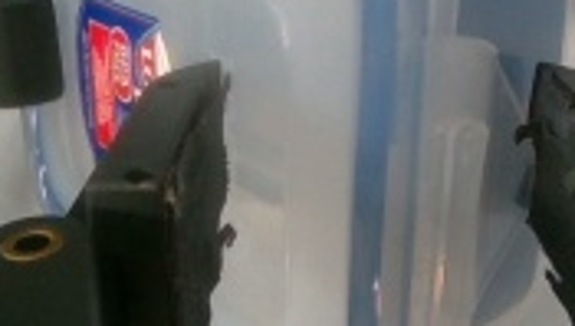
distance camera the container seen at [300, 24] 8.5 cm
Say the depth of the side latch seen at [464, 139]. 8.8 cm
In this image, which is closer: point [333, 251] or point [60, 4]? point [333, 251]
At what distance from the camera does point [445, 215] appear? 8.7 cm
